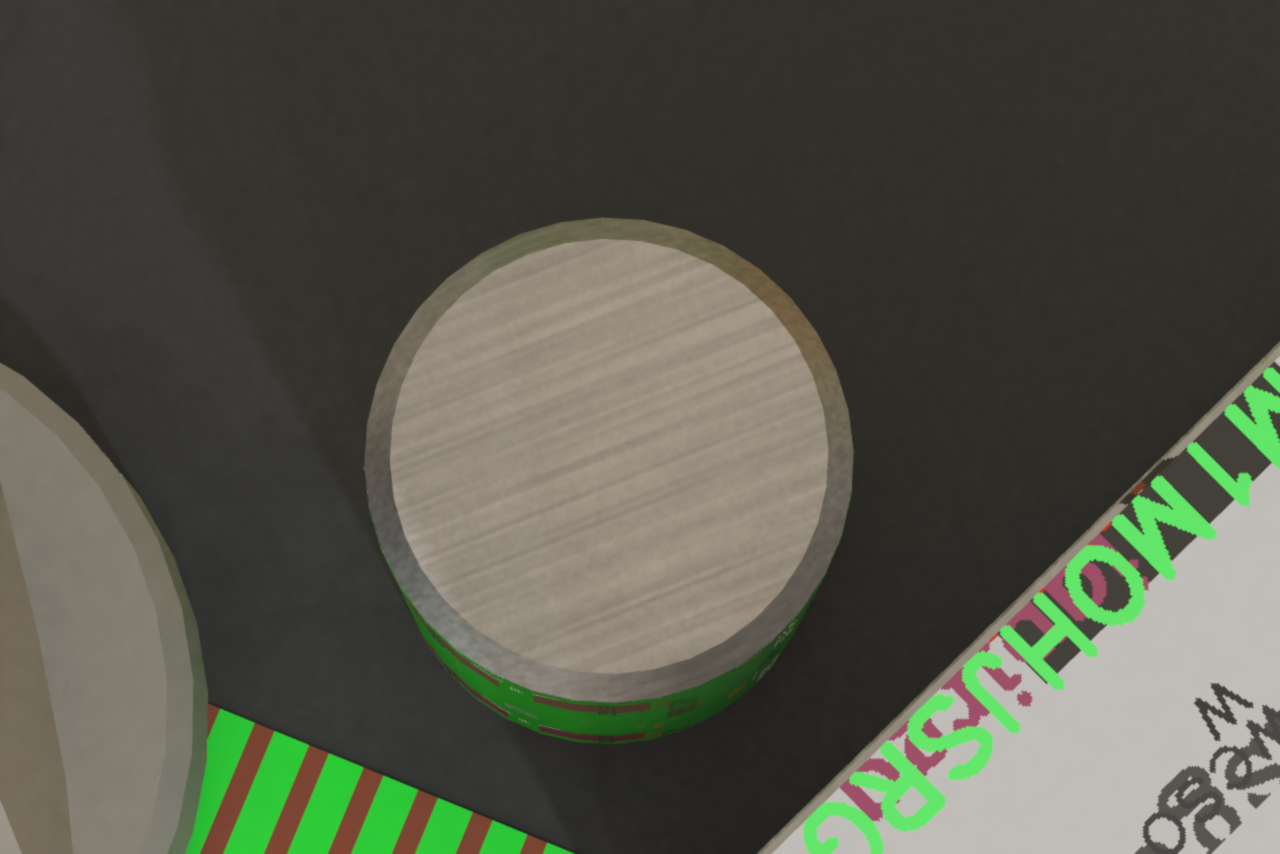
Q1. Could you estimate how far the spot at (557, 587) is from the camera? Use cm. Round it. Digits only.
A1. 64

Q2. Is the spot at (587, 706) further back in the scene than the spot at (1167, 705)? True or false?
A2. True.

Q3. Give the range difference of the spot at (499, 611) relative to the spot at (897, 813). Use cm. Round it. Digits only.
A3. 18

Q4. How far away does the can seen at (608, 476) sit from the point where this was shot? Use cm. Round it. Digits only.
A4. 64

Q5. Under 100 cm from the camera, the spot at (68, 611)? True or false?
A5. True.

